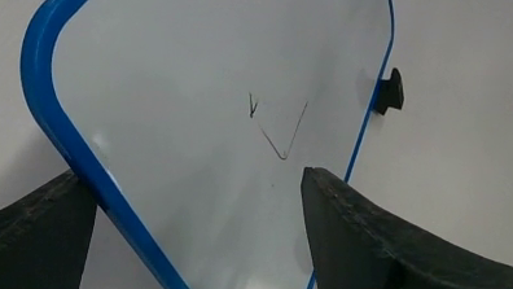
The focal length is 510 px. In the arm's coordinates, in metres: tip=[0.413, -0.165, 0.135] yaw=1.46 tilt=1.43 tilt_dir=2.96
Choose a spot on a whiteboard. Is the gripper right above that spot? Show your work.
Whiteboard: pixel (204, 65)
Where the gripper would land: (176, 193)
Gap right in the image: about 0.003 m
Gap up in the image: about 0.044 m
Image right, in the arm's axes = (cos(yaw), sin(yaw)) = (cos(1.46), sin(1.46)) = (0.111, 0.994)
Image up, in the arm's axes = (-sin(yaw), cos(yaw)) = (-0.994, 0.111)
Move = gap right * image right + gap up * image up = 0.003 * (0.111, 0.994) + 0.044 * (-0.994, 0.111) = (-0.043, 0.008) m
New position = tip + move = (0.413, -0.165) + (-0.043, 0.008) = (0.370, -0.157) m
Distance to move = sqrt((-0.043)^2 + 0.008^2) = 0.044 m
Lined up (within 0.02 m)? 0.044 >= 0.02, so no
